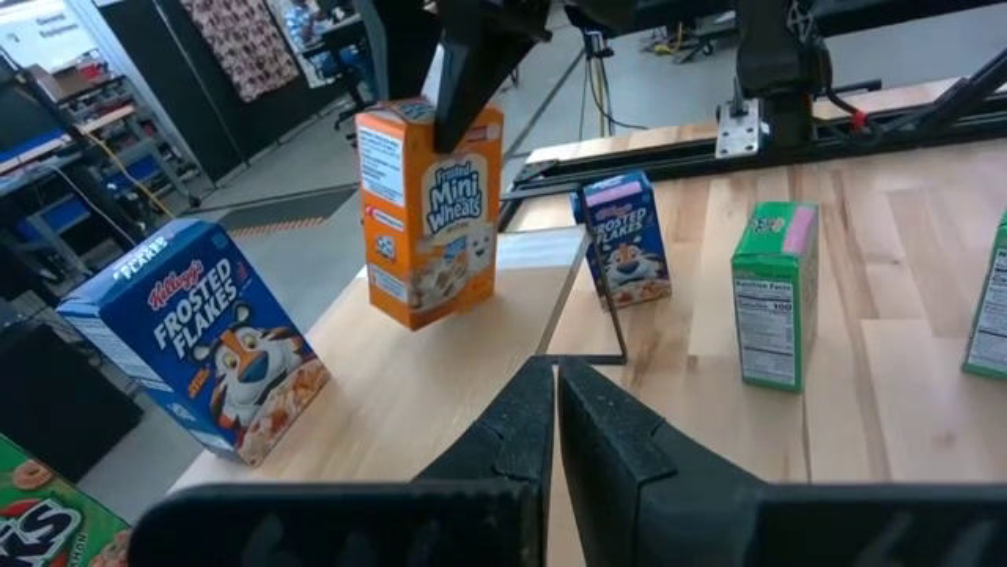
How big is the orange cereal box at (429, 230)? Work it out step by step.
Physical span ≈ 12.7 cm
Edge pixels: (429, 103), (429, 323)
Span in pixels = 323 - 103 = 220 px
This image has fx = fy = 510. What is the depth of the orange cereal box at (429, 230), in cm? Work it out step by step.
Depth = focal length · physical span / span in pixels = 510 · 12.7 / 220 = 29.4 cm
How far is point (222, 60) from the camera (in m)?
4.590
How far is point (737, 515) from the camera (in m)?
0.038
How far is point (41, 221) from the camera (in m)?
3.421
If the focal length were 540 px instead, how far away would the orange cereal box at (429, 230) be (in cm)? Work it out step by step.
Depth = focal length · physical span / span in pixels = 540 · 12.7 / 220 = 31.2 cm
